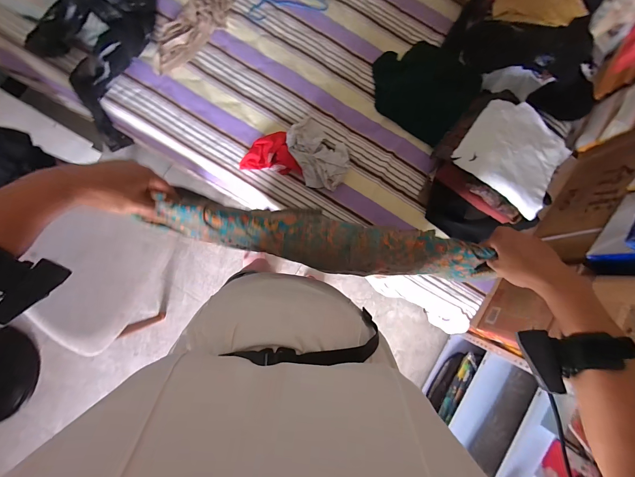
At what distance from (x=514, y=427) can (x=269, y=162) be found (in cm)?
111.9

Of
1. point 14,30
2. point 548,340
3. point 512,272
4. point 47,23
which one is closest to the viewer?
point 548,340

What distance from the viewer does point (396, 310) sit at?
136.1cm

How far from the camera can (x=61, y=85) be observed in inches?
40.07

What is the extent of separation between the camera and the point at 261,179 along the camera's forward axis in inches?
37.25

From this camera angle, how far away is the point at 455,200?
39.84 inches

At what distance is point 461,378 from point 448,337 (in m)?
0.21

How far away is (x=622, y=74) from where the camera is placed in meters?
1.14

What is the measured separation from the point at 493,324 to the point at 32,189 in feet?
4.05

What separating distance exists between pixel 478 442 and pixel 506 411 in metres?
0.15

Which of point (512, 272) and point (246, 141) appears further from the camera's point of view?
point (246, 141)

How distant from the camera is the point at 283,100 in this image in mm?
962

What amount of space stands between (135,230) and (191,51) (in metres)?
0.65

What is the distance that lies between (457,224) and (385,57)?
0.65 m

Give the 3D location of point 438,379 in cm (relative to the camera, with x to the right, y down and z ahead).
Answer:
(53.0, 61.6, 122.9)

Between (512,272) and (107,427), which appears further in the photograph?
(512,272)

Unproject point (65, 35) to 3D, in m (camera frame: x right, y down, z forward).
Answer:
(-0.815, -0.655, 0.906)

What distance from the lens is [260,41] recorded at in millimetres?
988

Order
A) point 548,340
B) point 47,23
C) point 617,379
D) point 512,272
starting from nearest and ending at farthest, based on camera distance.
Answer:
point 617,379, point 548,340, point 512,272, point 47,23

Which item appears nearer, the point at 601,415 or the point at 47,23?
the point at 601,415

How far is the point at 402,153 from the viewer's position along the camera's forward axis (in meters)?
0.98

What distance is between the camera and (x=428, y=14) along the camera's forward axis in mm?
1044

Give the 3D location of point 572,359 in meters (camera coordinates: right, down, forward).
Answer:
(0.286, 0.135, 0.315)
